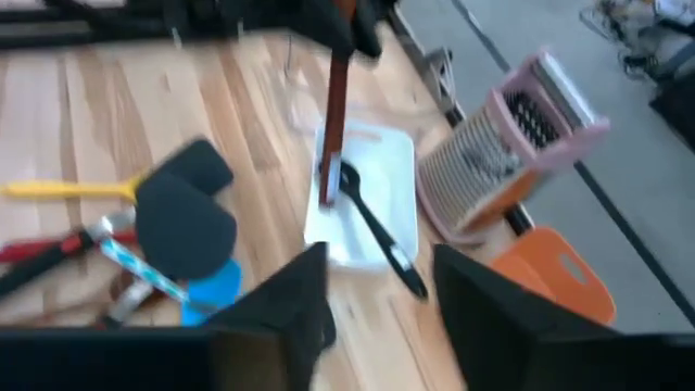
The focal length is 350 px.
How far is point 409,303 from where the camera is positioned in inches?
18.79

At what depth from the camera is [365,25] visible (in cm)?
17.8

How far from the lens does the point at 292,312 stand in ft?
0.21

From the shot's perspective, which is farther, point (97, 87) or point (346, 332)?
point (97, 87)

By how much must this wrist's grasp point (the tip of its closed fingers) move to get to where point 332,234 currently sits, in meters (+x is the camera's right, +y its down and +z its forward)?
(-0.031, 0.032, 0.372)

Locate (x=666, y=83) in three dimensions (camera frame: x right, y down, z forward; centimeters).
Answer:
(220.5, -78.9, 242.8)

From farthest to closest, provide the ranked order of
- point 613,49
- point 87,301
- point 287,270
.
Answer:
point 613,49, point 87,301, point 287,270

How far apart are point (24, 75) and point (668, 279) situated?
2.39 metres

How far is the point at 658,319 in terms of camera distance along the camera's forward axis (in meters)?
1.56

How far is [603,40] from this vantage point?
8.615 feet

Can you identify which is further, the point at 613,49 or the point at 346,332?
the point at 613,49

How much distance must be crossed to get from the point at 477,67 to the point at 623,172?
1022mm

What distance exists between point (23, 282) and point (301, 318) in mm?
461

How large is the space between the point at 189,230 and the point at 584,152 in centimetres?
43.9

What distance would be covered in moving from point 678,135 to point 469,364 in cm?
307.6

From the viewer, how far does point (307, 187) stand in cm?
52.6

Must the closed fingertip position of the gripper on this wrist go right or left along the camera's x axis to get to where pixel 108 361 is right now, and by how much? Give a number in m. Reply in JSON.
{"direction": "left", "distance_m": 0.035}

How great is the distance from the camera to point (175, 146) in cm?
51.1

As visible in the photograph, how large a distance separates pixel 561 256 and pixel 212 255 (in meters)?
0.46

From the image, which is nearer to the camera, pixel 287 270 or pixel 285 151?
pixel 287 270

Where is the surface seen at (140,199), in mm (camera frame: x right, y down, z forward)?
(-244, 3, 413)

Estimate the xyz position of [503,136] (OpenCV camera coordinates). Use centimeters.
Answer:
(17.1, -6.7, 38.7)

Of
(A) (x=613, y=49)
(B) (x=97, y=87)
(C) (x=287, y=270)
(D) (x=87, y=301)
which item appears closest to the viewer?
(C) (x=287, y=270)

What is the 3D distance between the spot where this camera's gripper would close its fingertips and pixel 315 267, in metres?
0.03

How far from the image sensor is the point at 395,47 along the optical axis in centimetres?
71.7

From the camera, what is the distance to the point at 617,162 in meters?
2.01

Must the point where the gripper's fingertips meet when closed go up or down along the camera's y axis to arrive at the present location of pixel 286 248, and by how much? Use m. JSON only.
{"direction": "down", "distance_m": 0.050}
